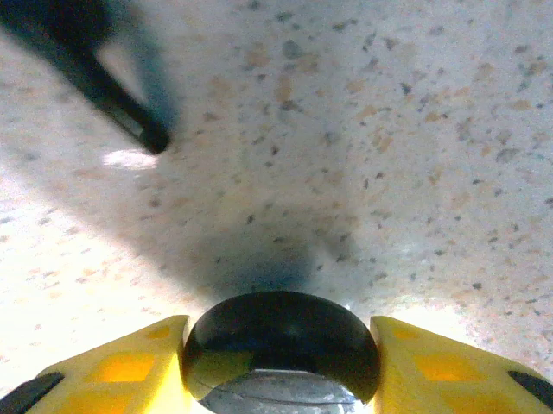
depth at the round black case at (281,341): 7.1 cm.
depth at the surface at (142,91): 6.1 cm.
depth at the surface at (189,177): 7.2 cm.
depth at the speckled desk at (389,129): 6.3 cm.
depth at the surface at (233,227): 8.0 cm.
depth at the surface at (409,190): 7.1 cm.
